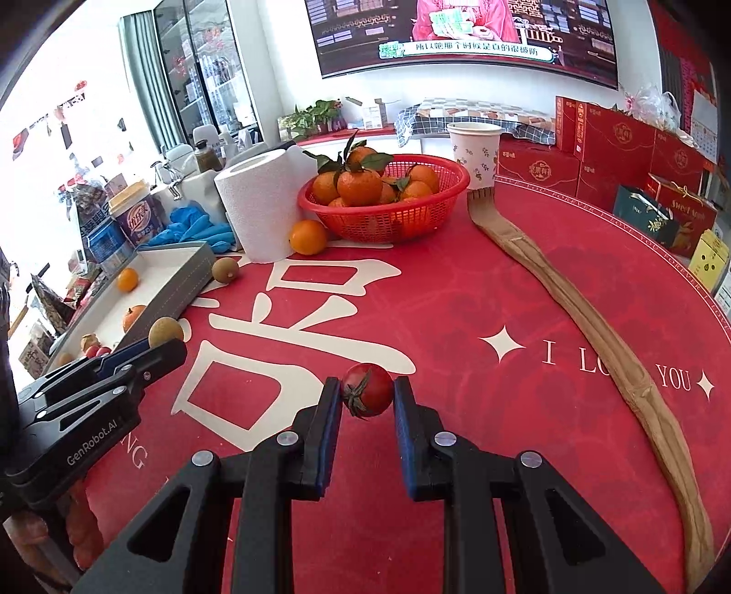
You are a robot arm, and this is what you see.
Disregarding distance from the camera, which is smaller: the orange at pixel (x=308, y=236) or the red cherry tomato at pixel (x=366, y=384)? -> The red cherry tomato
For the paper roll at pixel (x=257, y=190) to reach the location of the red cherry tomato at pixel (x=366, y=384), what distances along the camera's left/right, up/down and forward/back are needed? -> Right by 9.8 centimetres, down by 13.5 centimetres, back by 11.4 centimetres
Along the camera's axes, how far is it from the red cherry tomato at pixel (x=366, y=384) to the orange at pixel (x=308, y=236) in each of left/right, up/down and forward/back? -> Left by 5.3 centimetres, up by 9.6 centimetres, forward by 13.8 centimetres
